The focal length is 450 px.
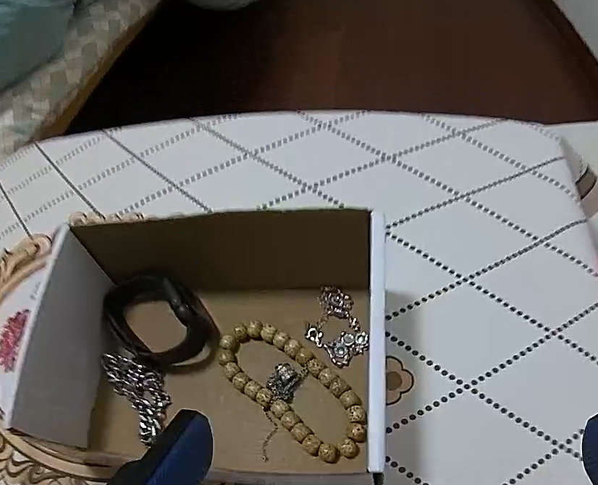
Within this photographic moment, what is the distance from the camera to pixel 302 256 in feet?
0.791

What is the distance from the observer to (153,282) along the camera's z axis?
0.264 metres

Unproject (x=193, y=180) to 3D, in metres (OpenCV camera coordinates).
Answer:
(-0.083, -0.049, 0.342)

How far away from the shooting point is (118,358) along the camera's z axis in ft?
0.835

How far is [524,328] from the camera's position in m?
0.231

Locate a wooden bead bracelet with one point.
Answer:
[292,382]

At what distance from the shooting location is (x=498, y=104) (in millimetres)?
1037

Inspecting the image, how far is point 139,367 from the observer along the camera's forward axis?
250 mm

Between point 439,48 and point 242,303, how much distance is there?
121.5cm

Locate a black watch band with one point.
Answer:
[160,319]

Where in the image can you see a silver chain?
[138, 392]

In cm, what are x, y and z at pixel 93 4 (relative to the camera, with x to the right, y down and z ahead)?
(-38.5, -42.0, 65.2)

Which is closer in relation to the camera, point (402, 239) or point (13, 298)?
point (402, 239)

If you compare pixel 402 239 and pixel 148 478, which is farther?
pixel 402 239

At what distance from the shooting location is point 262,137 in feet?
1.179

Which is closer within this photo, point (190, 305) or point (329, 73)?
point (190, 305)

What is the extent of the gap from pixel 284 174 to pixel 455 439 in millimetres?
217

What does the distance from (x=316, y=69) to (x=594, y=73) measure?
2.653ft

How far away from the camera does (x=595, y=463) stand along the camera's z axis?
0.265 ft

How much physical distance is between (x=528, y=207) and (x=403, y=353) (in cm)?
14.2

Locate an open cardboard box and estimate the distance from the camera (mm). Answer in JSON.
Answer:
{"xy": [60, 317], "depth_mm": 224}
